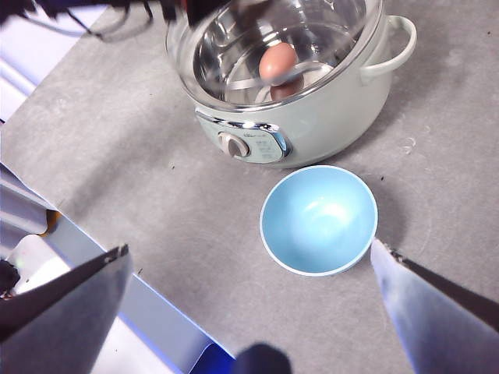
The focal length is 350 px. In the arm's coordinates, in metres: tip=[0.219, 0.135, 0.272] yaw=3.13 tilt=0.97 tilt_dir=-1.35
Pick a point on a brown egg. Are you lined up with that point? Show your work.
Brown egg: pixel (277, 60)
Where the gripper would land if lowered vertically: (336, 348)
Offset right in the image: about -0.024 m
Offset up in the image: about 0.311 m
Image right, in the arm's axes = (cos(yaw), sin(yaw)) = (cos(3.13), sin(3.13)) = (-1.000, 0.012)
Image up, in the arm's axes = (-sin(yaw), cos(yaw)) = (-0.012, -1.000)
Move = offset right * image right + offset up * image up = -0.024 * (-1.000, 0.012) + 0.311 * (-0.012, -1.000) = (0.020, -0.311) m
Goal = tip + move = (0.219, 0.135) + (0.020, -0.311) = (0.239, -0.176) m
Distance to move = sqrt(0.020^2 + (-0.311)^2) = 0.312 m
Lined up (within 0.02 m)? 0.312 >= 0.02, so no
